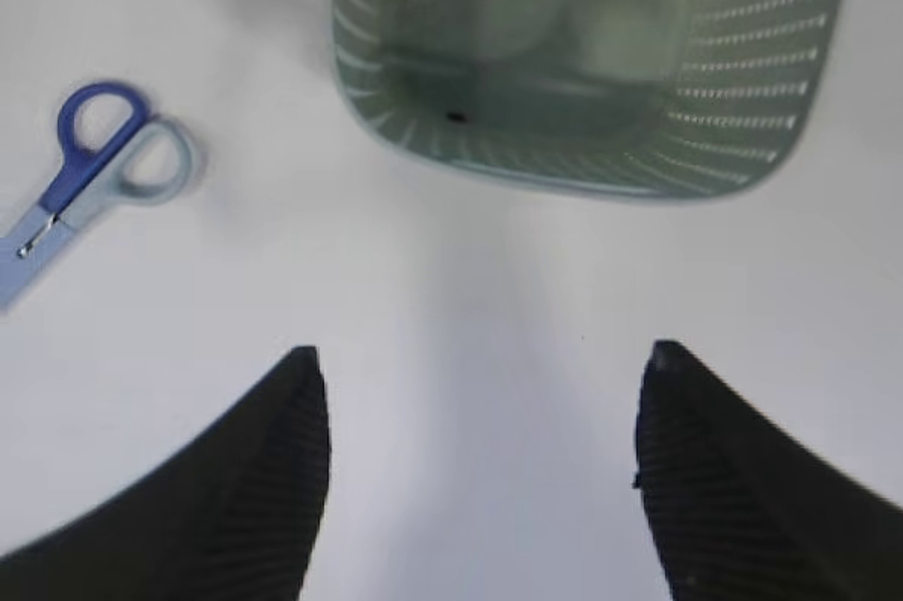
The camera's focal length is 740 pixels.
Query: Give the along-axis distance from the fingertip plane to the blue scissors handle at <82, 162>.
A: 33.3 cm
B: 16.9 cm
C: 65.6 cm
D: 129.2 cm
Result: B
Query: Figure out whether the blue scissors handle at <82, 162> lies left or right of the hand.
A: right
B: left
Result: B
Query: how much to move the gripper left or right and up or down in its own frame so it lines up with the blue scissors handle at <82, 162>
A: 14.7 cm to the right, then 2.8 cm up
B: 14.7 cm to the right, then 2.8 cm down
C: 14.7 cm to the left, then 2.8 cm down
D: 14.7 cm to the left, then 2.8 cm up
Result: C
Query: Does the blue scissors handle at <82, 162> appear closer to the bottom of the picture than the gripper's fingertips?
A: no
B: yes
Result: A
